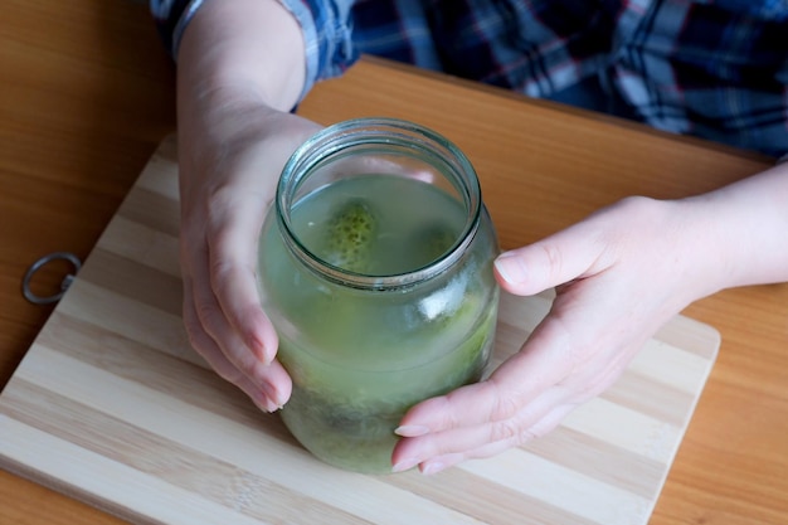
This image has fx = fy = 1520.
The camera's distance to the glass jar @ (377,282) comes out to 25.2 inches.
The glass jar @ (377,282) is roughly 4.3 inches across.
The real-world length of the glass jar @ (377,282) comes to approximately 6.3 inches.
